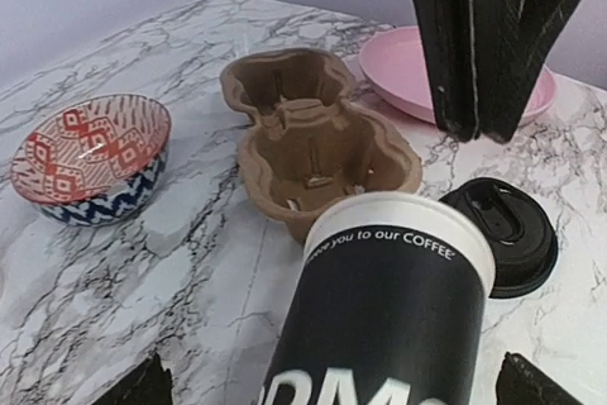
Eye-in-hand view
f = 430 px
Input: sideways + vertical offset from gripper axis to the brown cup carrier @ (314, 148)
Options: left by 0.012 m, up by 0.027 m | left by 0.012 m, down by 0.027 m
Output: left by 0.012 m, down by 0.027 m
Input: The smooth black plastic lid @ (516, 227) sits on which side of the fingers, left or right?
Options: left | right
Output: right
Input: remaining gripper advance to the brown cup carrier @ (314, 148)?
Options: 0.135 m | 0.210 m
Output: 0.210 m
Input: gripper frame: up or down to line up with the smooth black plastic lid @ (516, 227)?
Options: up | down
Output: down
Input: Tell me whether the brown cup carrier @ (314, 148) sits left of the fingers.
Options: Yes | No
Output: Yes
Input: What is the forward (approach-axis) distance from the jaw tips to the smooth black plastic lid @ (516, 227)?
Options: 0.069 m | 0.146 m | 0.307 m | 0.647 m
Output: 0.146 m
